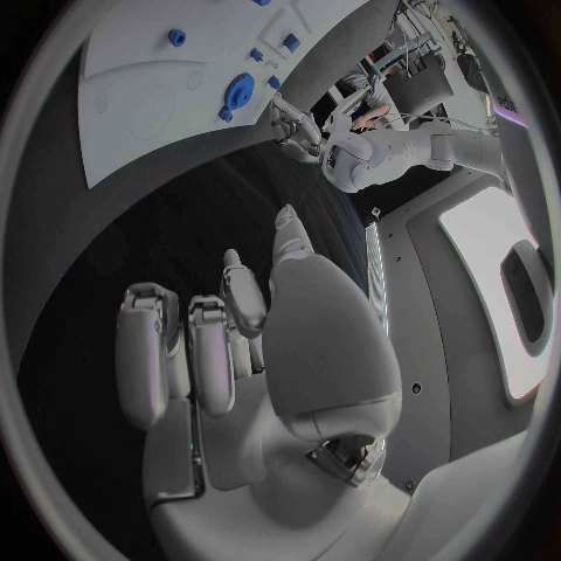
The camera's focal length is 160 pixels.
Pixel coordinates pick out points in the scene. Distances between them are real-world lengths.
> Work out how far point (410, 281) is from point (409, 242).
roughly 0.69 meters
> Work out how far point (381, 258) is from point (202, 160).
roughly 2.68 meters
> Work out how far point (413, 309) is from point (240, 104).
roughly 1.97 meters
